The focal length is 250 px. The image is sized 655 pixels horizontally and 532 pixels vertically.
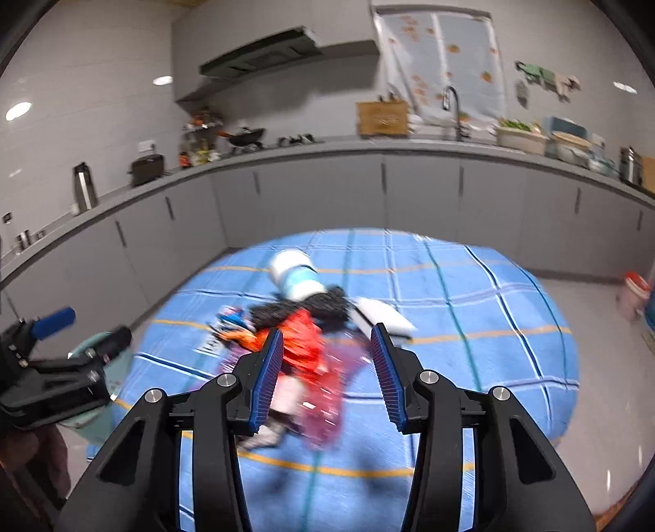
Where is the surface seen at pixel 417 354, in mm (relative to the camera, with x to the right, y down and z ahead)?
(103, 95, 255)

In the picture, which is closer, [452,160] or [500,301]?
[500,301]

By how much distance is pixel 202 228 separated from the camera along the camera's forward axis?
167.8 centimetres

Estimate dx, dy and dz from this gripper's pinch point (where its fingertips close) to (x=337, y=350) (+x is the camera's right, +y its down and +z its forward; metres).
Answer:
(0.013, 0.055, 0.143)

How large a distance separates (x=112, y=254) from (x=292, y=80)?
180.4cm

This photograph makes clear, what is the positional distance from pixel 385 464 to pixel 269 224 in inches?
66.66

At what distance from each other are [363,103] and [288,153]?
0.68m

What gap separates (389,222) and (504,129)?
94.1 centimetres

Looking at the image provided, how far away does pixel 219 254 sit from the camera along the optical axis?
1.88 m

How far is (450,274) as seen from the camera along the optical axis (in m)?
0.37

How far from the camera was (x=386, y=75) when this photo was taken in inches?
55.13

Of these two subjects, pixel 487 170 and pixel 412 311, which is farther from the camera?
pixel 487 170

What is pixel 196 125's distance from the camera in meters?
1.82

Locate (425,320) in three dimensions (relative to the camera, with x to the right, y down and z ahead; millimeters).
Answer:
(130, 66, 303)

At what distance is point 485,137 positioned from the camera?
1371 mm

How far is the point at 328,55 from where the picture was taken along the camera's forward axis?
136.0 cm

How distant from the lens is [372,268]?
42.9cm

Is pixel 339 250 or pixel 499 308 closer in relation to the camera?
pixel 499 308

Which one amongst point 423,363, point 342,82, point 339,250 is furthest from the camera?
point 342,82

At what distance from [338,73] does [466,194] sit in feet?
4.31

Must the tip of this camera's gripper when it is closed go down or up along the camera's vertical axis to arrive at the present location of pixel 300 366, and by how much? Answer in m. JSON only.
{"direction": "down", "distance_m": 0.050}

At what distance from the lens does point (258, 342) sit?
0.827ft

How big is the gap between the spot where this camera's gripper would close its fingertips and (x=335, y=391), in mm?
80

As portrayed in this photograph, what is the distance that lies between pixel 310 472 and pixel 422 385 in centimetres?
15.4

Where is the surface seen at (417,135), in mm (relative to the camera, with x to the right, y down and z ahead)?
(674, -960, 1556)

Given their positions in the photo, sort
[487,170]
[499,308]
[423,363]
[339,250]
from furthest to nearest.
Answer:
[487,170]
[339,250]
[499,308]
[423,363]

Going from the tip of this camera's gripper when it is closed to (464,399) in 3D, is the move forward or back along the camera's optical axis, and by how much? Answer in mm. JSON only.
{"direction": "back", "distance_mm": 62}
